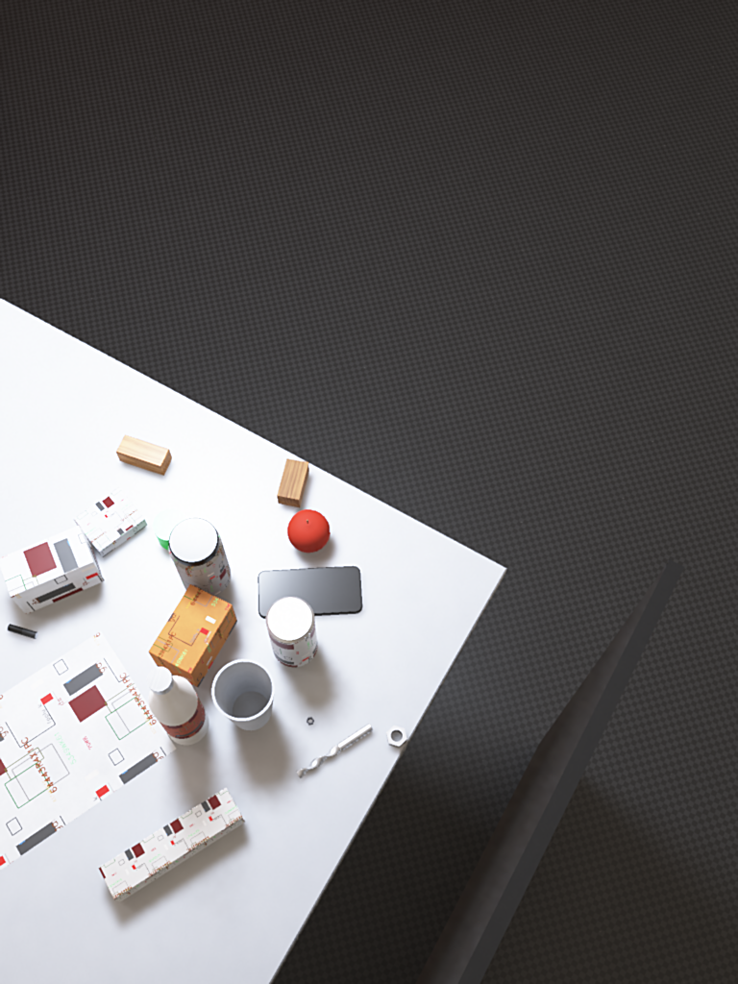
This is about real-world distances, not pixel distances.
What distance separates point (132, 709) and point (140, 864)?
21.8 cm

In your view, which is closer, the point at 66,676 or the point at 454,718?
the point at 66,676

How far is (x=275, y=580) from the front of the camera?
5.107ft

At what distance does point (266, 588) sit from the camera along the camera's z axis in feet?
5.09

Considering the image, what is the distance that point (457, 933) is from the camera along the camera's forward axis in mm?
1565

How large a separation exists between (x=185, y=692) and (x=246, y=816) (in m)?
0.22

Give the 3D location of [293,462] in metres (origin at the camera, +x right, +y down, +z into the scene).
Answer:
(-0.116, -0.045, 1.618)

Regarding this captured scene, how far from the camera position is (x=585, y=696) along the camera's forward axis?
5.041 feet

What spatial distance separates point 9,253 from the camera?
2.84 metres

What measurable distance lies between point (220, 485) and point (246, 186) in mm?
1564

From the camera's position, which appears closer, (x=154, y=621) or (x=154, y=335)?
(x=154, y=621)

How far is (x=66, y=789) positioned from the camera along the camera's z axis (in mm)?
1433

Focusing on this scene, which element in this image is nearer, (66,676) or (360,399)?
(66,676)

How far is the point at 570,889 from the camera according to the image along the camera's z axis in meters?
2.15

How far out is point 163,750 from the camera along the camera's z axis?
1457mm

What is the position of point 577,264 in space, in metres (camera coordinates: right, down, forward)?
(0.561, -0.613, 2.835)

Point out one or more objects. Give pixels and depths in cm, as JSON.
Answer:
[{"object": "jar", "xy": [200, 555], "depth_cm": 143.3}, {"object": "box", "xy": [171, 845], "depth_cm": 136.5}]

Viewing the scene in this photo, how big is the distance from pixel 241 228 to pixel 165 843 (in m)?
1.92
